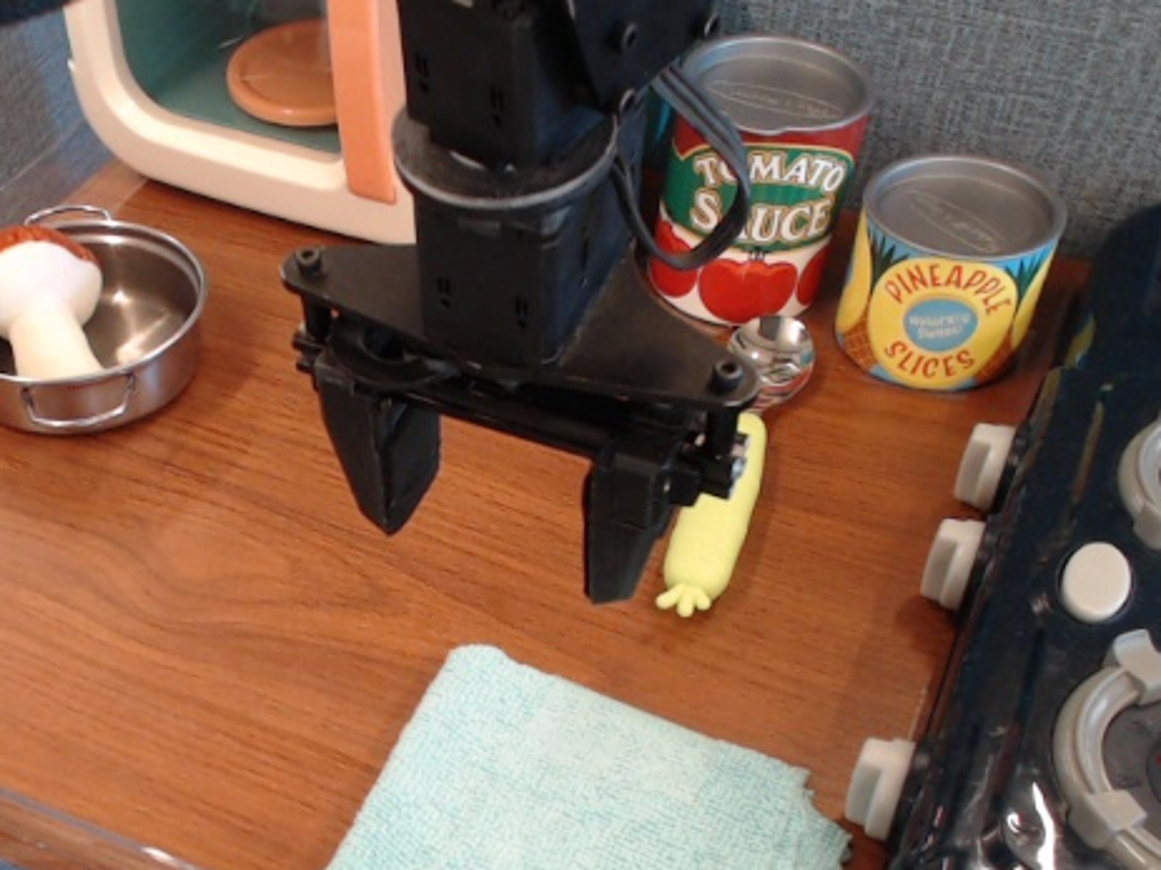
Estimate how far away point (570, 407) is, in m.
0.314
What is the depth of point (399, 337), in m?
0.332
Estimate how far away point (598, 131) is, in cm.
26.7
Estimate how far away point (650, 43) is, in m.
0.254
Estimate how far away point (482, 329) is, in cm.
29.6
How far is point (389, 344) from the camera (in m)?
0.331
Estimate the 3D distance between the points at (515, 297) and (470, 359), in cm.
1.9
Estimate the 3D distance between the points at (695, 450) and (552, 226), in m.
0.058
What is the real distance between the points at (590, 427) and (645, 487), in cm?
1.9
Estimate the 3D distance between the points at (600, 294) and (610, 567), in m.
0.059
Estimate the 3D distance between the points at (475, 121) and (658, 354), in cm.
6.2
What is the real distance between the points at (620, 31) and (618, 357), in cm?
6.8
